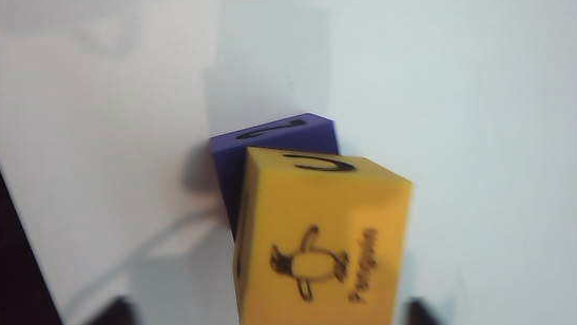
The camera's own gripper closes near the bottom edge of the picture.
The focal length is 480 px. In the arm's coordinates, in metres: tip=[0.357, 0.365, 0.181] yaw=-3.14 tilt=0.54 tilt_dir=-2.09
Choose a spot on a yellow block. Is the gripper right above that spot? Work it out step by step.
Yellow block: pixel (323, 227)
Where the gripper would land: (239, 233)
Error right in the picture ≈ 0.024 m
Error up in the picture ≈ 0.003 m
Picture right, in the arm's axes = (cos(yaw), sin(yaw)) = (cos(-3.14), sin(-3.14)) = (-1.000, -0.002)
Picture up, in the arm's axes = (-sin(yaw), cos(yaw)) = (0.002, -1.000)
Move = error right × picture right + error up × picture up = 0.024 × (-1.000, -0.002) + 0.003 × (0.002, -1.000) = (-0.024, -0.003) m
New position = tip + move = (0.357, 0.365) + (-0.024, -0.003) = (0.333, 0.362) m
Length of the move = √((-0.024)² + (-0.003)²) = 0.024 m
Lined up (within 0.02 m)? 0.024 ≥ 0.02, so no
